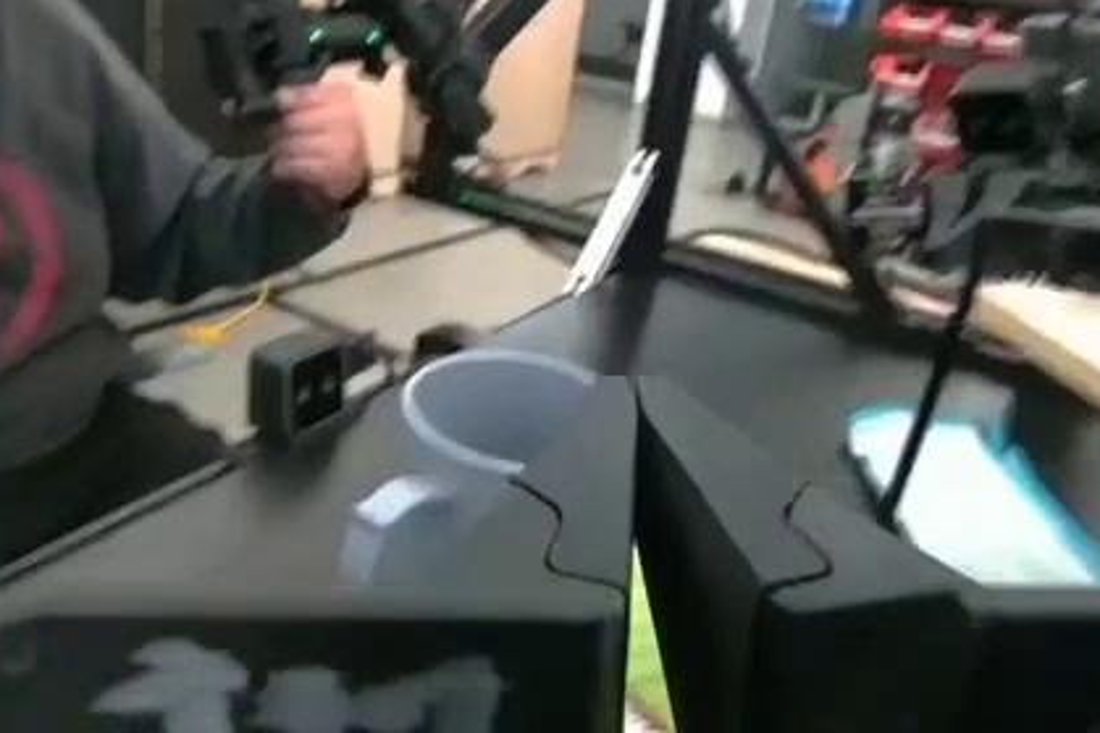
Query: What's the actual width across the cup handle?
Result: approx. 3.7 centimeters
Query: How far is the cup handle from where the picture was taken?
Result: approx. 26.6 centimeters
